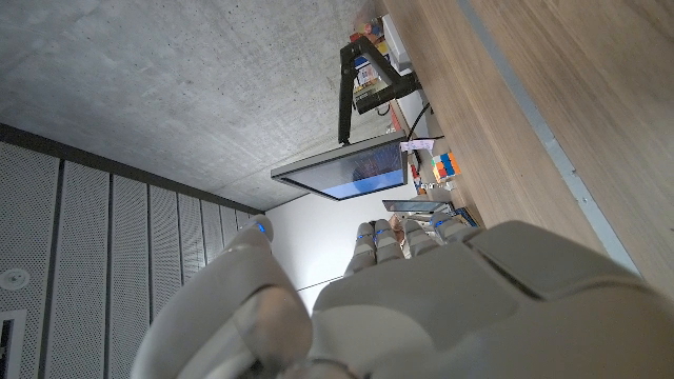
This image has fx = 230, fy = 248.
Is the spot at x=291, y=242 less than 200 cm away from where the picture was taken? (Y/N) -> N
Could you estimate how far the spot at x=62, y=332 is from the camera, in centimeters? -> 98.6
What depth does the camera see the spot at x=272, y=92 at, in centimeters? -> 123.8
